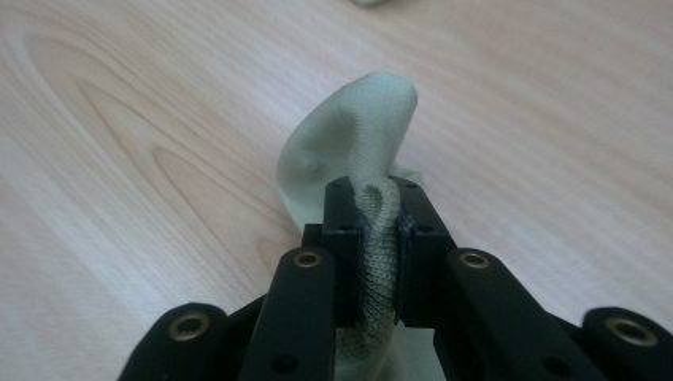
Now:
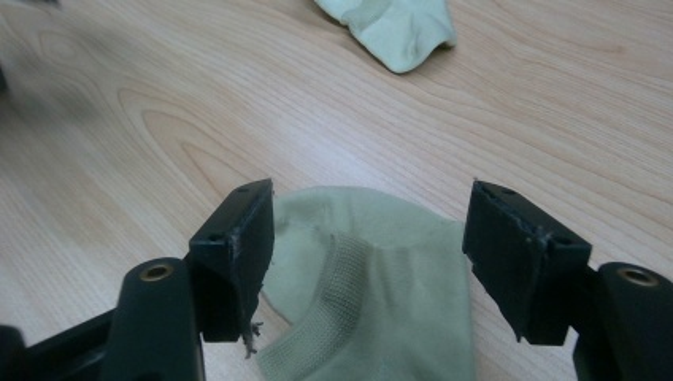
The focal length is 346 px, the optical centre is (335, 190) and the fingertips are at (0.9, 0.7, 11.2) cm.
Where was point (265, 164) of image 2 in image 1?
[189, 115]
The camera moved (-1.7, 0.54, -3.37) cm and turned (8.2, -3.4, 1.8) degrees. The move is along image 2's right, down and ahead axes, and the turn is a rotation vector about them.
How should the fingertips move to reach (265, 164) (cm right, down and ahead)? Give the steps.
Same point in image 1: (189, 115)
Lens distortion: small
Corrected for the turn = (189, 115) rotated by (-8.2, 3.4, -1.8) degrees = (214, 171)
Parallax in x = 214 - 265 = -51 px
Pixels from centre = 214 - 335 = -121 px
Depth = (focal length * move right - pixels from centre * move ahead) / parallax = (346 * (-1.7) - (-121) * (-3.37)) / (-51) = (-588.2 - 407.77) / (-51) = -995.97 / (-51) = 19.5 cm
Right of the camera = (x - centre x) * depth / focal length = (265 - 335) * 19.5 / 346 = -3.9 cm
Down from the camera = (y - centre y) * depth / focal length = (164 - 190) * 19.5 / 346 = -1.5 cm
From the fingertips = (right, down, depth) - fingertips = (-3.9, -1.5, 19.5) - (0.9, 0.7, 11.2) = (-4.8, -2.2, 8.3) cm
Is that point where the fingertips would close? no
